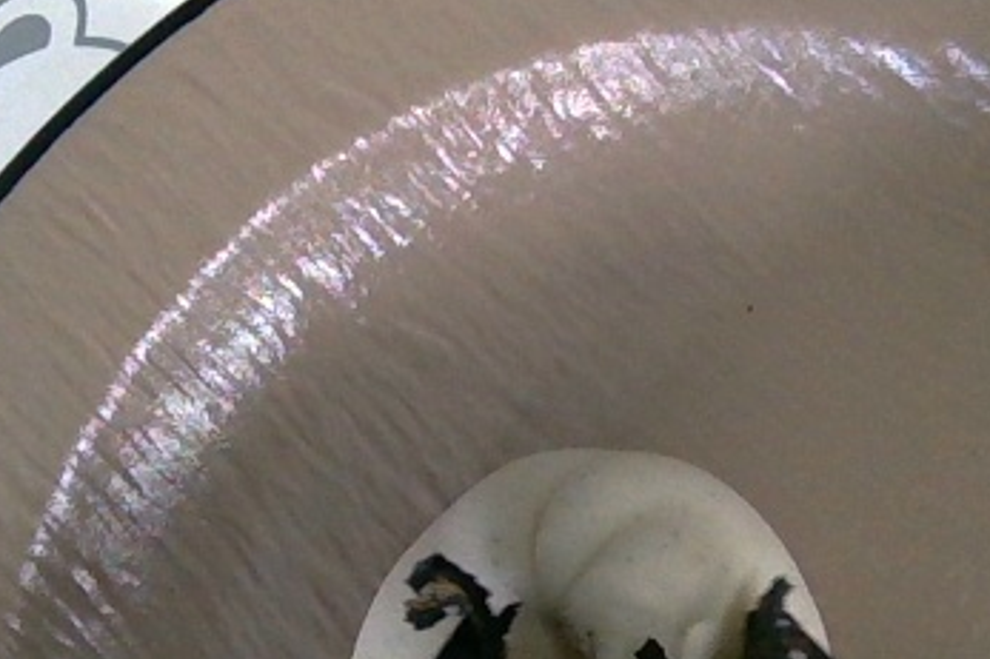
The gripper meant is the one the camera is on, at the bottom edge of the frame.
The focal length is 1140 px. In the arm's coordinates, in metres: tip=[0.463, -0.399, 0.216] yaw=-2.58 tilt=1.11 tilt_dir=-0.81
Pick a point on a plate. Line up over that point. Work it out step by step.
Plate: pixel (902, 149)
Where the gripper would land: (606, 647)
Gap right in the image ≈ 0.035 m
Gap up in the image ≈ 0.064 m
Image right, in the arm's axes = (cos(yaw), sin(yaw)) = (cos(-2.58), sin(-2.58)) = (-0.846, -0.533)
Image up, in the arm's axes = (-sin(yaw), cos(yaw)) = (0.533, -0.846)
Move = gap right · image right + gap up · image up = 0.035 · (-0.846, -0.533) + 0.064 · (0.533, -0.846) = (0.005, -0.073) m
Target = tip + move = (0.463, -0.399) + (0.005, -0.073) = (0.468, -0.472) m
Distance to move = √(0.005² + (-0.073)²) = 0.073 m
Lined up before moving (within 0.02 m)? 0.073 ≥ 0.02, so no
